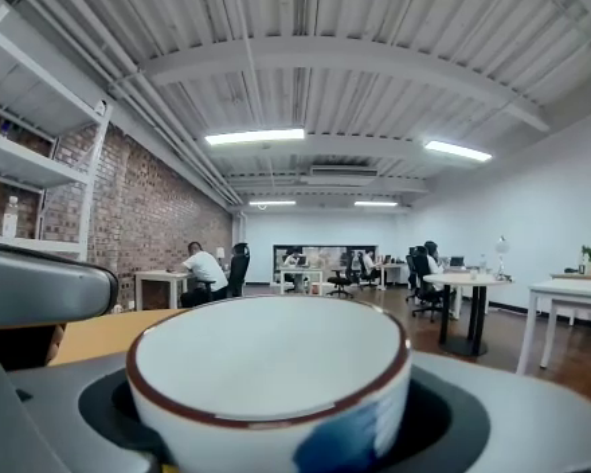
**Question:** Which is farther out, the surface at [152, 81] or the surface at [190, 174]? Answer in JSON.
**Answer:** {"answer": "surface at [190, 174]"}

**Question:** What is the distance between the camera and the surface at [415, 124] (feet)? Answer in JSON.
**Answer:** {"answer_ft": 8.5}

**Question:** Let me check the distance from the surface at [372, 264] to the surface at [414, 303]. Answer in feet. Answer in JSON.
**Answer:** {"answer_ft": 4.9}

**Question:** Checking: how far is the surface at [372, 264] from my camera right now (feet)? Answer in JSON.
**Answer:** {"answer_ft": 15.6}

